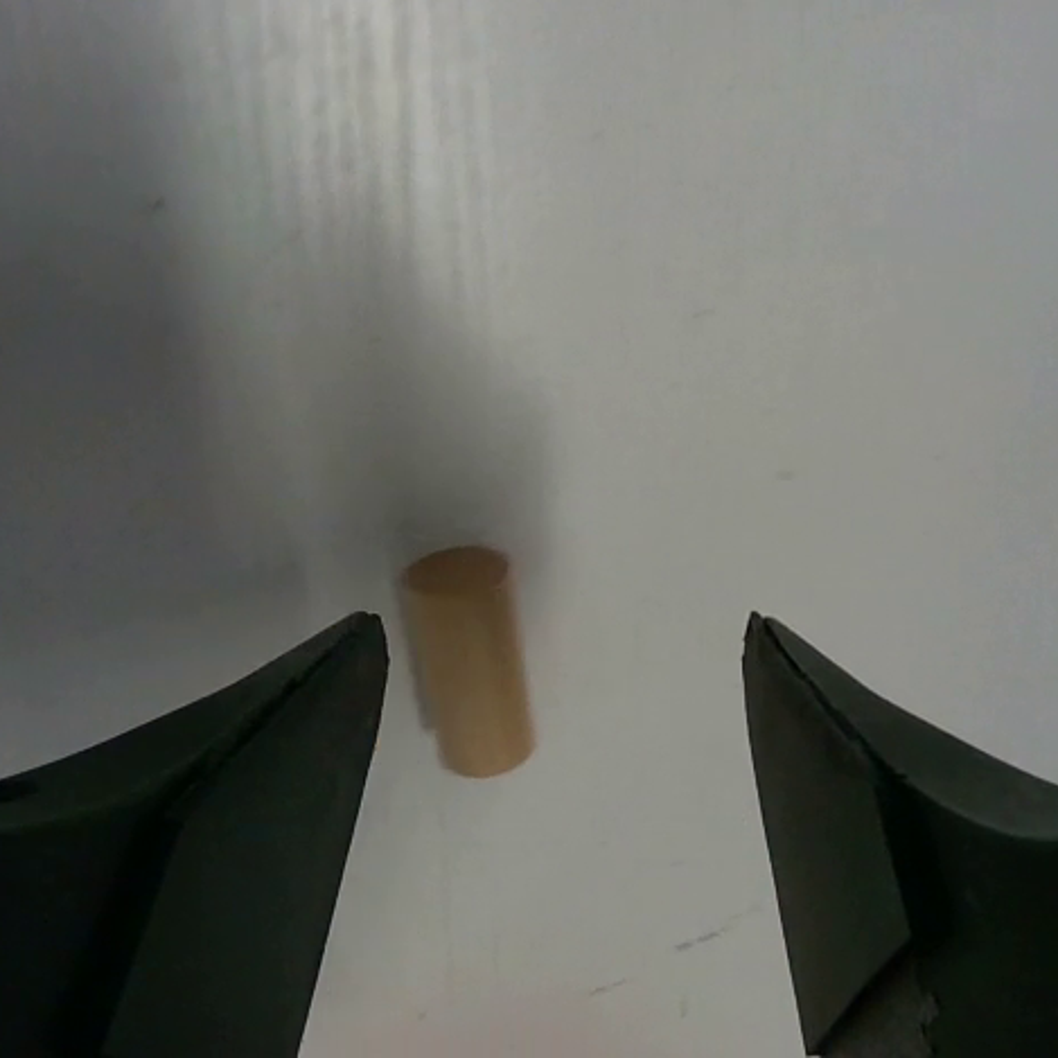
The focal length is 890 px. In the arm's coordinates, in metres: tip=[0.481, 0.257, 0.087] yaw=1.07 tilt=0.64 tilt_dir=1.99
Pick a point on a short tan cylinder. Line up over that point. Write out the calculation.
Short tan cylinder: pixel (459, 605)
Spot straight below the gripper: (454, 501)
Gap right in the image ~ -0.006 m
Gap up in the image ~ -0.017 m
Image right, in the arm's axes = (cos(yaw), sin(yaw)) = (cos(1.07), sin(1.07)) = (0.480, 0.877)
Image up, in the arm's axes = (-sin(yaw), cos(yaw)) = (-0.877, 0.480)
Move = gap right * image right + gap up * image up = -0.006 * (0.480, 0.877) + (-0.017) * (-0.877, 0.480) = (0.012, -0.013) m
New position = tip + move = (0.481, 0.257) + (0.012, -0.013) = (0.493, 0.244) m
Distance to move = sqrt(0.012**2 + (-0.013)**2) = 0.018 m
Lined up before the move (within 0.02 m)? 0.018 < 0.02, so yes
